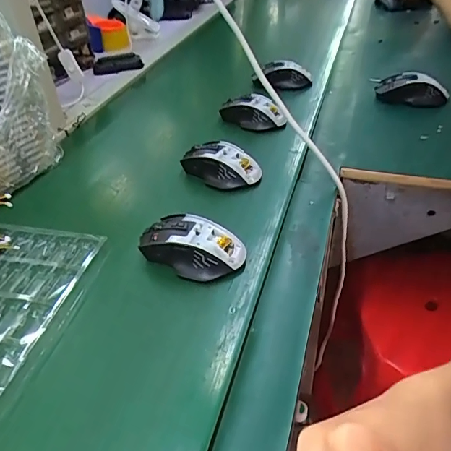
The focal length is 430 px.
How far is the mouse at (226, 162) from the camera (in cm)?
57.7
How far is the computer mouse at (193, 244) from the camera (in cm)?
45.4
